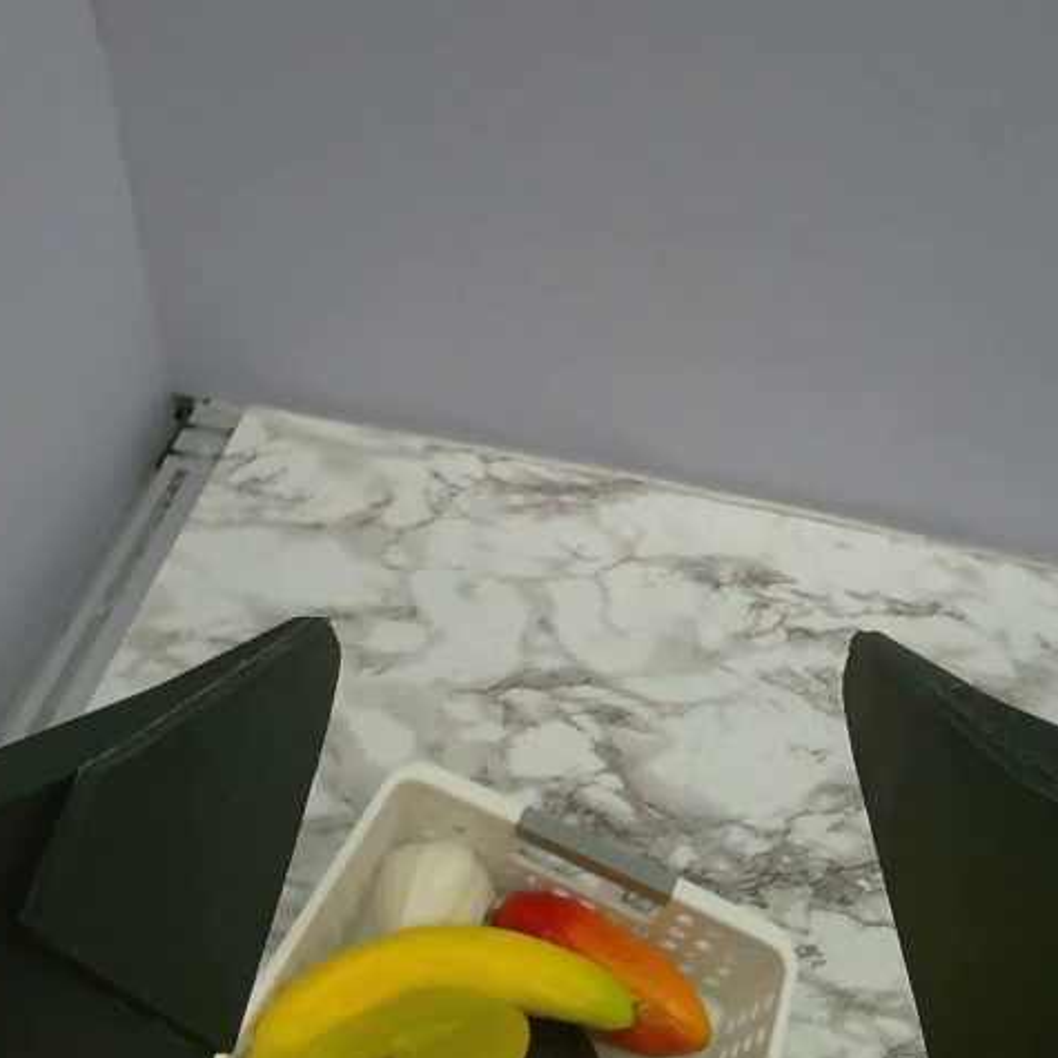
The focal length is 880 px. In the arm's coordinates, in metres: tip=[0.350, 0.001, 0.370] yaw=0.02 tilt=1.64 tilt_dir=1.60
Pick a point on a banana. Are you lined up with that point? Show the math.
Banana: pixel (437, 981)
Spot straight below the gripper: (446, 1046)
Gap right in the picture ≈ -0.005 m
Gap up in the picture ≈ 0.026 m
Picture right, in the arm's axes = (cos(yaw), sin(yaw)) = (cos(0.02), sin(0.02)) = (1.000, 0.020)
Picture up, in the arm's axes = (-sin(yaw), cos(yaw)) = (-0.020, 1.000)
Move = gap right · picture right + gap up · picture up = -0.005 · (1.000, 0.020) + 0.026 · (-0.020, 1.000) = (-0.006, 0.026) m
Goal = tip + move = (0.350, 0.001) + (-0.006, 0.026) = (0.344, 0.027) m
Length of the move = √((-0.006)² + 0.026²) = 0.027 m
Lined up (within 0.02 m)? 0.027 ≥ 0.02, so no
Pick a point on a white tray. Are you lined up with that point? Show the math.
White tray: pixel (758, 947)
Spot straight below the gripper: (446, 1046)
Gap right in the picture ≈ 0.139 m
Gap up in the picture ≈ 0.054 m
Picture right, in the arm's axes = (cos(yaw), sin(yaw)) = (cos(0.02), sin(0.02)) = (1.000, 0.020)
Picture up, in the arm's axes = (-sin(yaw), cos(yaw)) = (-0.020, 1.000)
Move = gap right · picture right + gap up · picture up = 0.139 · (1.000, 0.020) + 0.054 · (-0.020, 1.000) = (0.138, 0.057) m
Goal = tip + move = (0.350, 0.001) + (0.138, 0.057) = (0.488, 0.058) m
Length of the move = √(0.138² + 0.057²) = 0.149 m
Lined up (within 0.02 m)? 0.149 ≥ 0.02, so no
